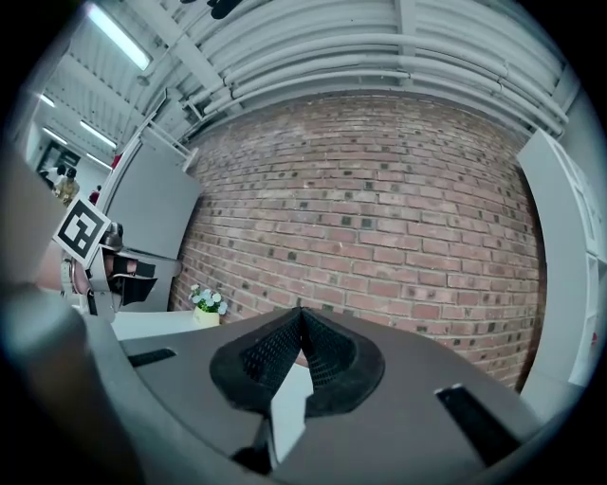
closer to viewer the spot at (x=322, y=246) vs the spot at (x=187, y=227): spot at (x=322, y=246)
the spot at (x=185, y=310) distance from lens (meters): 0.70
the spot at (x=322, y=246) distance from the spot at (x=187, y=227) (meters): 1.01
